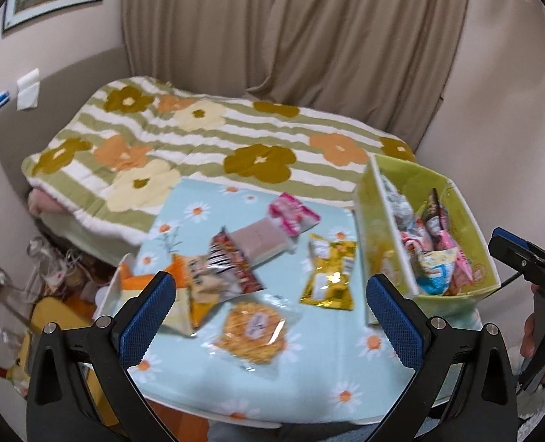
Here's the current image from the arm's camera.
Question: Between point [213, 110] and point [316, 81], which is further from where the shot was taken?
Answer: point [316, 81]

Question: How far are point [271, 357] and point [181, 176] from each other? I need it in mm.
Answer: 668

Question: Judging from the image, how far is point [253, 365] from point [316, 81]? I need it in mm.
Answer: 1507

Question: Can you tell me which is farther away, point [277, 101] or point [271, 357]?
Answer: point [277, 101]

